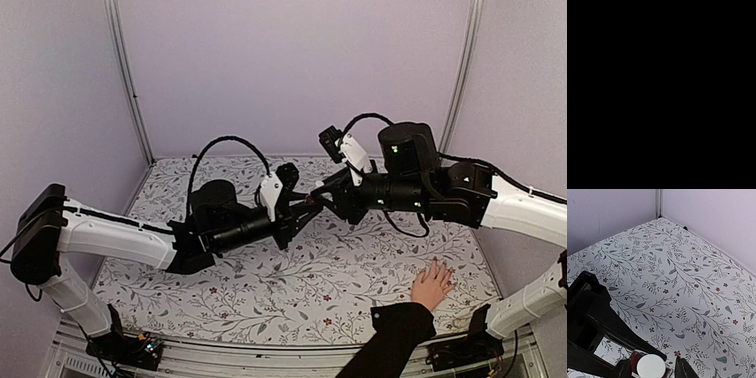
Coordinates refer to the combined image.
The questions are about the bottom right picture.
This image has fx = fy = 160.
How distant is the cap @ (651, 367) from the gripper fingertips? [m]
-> 0.020 m.
